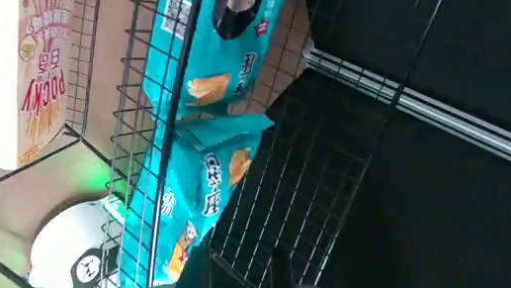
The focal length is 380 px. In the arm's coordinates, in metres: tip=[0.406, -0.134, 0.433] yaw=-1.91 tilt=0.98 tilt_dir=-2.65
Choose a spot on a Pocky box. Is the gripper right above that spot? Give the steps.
Pocky box: pixel (26, 58)
Going straight down, the gripper lands at: (17, 69)
Offset right in the image ≈ 0.009 m
Offset up in the image ≈ 0.003 m
Image right, in the arm's axes = (cos(yaw), sin(yaw)) = (cos(-1.91), sin(-1.91)) = (-0.333, -0.943)
Image up, in the arm's axes = (-sin(yaw), cos(yaw)) = (0.943, -0.333)
Move = offset right × image right + offset up × image up = 0.009 × (-0.333, -0.943) + 0.003 × (0.943, -0.333) = (0.000, -0.009) m
Target = tip + move = (0.406, -0.134) + (0.000, -0.009) = (0.406, -0.143) m
Distance to move = √(0.000² + (-0.009)²) = 0.009 m
Lined up (within 0.02 m)? 0.009 < 0.02, so yes
